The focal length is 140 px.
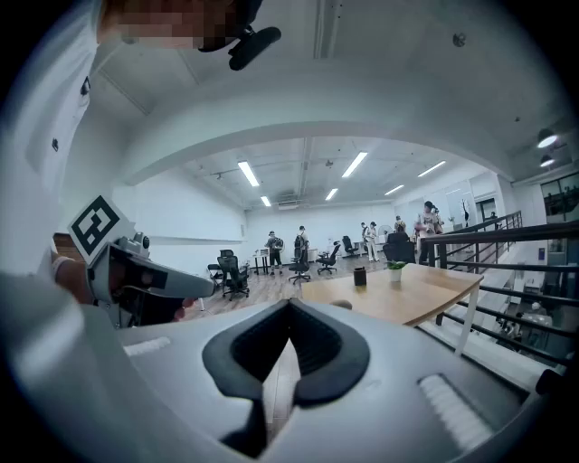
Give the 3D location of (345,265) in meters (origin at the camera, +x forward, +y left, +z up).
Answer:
(4.799, -2.064, -1.294)

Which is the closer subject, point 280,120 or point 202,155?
point 280,120

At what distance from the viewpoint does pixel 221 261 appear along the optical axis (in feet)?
9.229

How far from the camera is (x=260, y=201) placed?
6103mm

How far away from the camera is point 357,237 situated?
5.730 m

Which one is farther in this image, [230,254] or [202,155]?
[230,254]

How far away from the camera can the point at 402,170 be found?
174.96 inches

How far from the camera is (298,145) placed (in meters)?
2.962

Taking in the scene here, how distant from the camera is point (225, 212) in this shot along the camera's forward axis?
4.731 metres

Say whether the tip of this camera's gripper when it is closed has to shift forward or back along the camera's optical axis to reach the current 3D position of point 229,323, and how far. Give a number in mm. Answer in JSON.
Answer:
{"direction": "back", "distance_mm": 39}

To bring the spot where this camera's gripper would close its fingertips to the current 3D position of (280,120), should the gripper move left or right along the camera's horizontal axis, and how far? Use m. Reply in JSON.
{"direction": "left", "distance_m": 0.070}

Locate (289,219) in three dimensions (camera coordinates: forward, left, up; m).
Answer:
(6.001, 0.031, 0.508)

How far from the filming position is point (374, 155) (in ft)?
11.854

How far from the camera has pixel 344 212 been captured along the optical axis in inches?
232.45

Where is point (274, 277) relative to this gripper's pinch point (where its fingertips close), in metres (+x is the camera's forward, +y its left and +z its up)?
(4.419, 0.513, -1.542)

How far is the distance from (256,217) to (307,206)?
233.9 cm

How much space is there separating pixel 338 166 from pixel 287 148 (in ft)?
7.051

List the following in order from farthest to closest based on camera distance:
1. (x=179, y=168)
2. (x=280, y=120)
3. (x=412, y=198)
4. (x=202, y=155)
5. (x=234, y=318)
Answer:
(x=412, y=198) > (x=179, y=168) > (x=202, y=155) > (x=280, y=120) > (x=234, y=318)

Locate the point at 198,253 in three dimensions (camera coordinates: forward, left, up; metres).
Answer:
(3.161, 2.382, -0.600)

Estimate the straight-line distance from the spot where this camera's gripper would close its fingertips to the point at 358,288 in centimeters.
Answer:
98.7

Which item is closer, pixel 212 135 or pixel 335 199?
pixel 212 135

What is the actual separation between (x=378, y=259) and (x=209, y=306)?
546.4 centimetres

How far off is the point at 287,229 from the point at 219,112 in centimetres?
507.7

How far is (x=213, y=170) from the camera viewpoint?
321.8 cm

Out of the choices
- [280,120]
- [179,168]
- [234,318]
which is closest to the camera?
[234,318]

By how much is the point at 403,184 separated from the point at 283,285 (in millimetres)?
6528

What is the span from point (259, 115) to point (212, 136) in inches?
18.69
